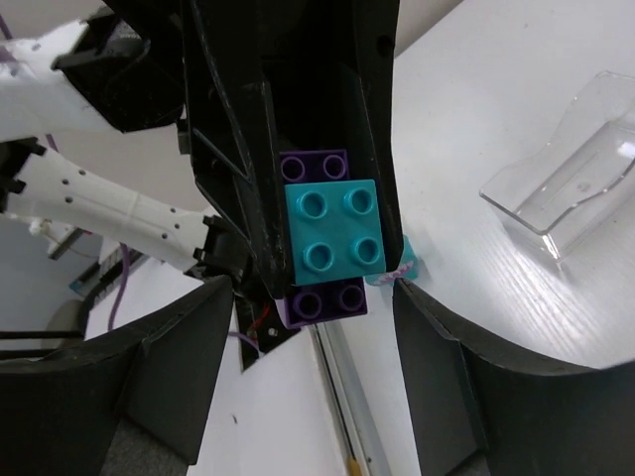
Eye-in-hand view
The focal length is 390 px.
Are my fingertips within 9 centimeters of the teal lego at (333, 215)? yes
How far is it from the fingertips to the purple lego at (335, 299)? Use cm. approx 1.8 centimeters
